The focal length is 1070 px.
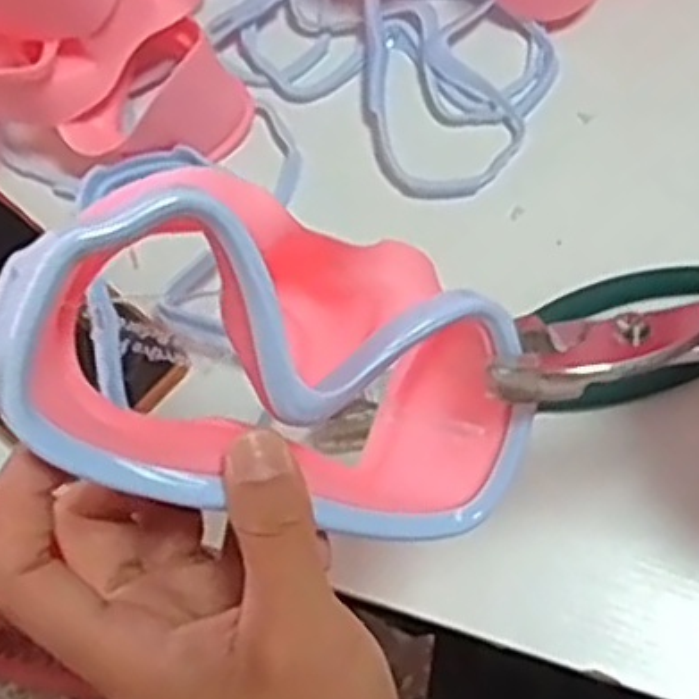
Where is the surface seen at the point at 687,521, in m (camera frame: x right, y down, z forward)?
(0.150, 0.076, 0.453)

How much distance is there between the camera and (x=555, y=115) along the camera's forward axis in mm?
527

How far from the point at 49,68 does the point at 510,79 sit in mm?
213

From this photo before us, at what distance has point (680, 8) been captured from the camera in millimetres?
546

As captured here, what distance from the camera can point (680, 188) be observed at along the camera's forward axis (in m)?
0.523

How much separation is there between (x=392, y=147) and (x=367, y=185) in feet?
0.072

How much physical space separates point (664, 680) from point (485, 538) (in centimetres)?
9.7

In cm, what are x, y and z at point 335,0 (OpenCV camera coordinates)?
(-0.5, -17.6, 55.9)

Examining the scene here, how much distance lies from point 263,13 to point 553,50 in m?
0.144

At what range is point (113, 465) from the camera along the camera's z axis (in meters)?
0.274

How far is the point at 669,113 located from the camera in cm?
52.9

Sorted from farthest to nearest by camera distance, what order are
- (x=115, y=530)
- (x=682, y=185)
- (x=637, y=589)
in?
(x=682, y=185)
(x=637, y=589)
(x=115, y=530)

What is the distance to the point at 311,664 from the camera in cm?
27.2

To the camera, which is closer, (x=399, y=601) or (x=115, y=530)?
(x=115, y=530)

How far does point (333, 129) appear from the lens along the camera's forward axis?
539mm

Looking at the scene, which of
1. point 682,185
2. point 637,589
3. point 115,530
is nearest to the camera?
point 115,530

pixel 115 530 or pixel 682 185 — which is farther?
pixel 682 185

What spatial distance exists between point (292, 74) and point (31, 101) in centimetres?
12.1

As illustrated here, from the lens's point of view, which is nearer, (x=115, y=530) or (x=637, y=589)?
(x=115, y=530)

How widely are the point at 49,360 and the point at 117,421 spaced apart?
24 millimetres

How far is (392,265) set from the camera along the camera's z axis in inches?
12.62

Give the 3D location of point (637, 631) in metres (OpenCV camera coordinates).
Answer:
(0.123, 0.122, 0.441)

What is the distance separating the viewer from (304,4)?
1.834 ft
